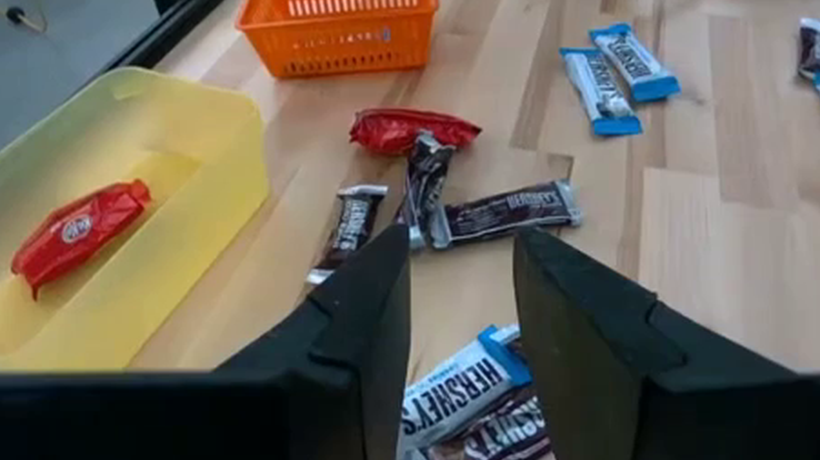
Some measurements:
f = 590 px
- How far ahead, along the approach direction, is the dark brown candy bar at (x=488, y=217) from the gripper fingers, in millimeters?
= 211
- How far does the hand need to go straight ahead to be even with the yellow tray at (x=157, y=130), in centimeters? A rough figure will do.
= 29
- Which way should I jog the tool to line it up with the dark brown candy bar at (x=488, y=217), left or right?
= right
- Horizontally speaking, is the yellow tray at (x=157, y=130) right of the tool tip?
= no
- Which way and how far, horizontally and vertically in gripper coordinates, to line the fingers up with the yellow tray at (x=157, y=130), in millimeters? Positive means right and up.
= -187, -73
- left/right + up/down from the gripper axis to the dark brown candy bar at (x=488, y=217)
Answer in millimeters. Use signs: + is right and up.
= 34, -99
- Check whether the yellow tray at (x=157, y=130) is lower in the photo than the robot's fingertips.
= no
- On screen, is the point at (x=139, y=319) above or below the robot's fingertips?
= below
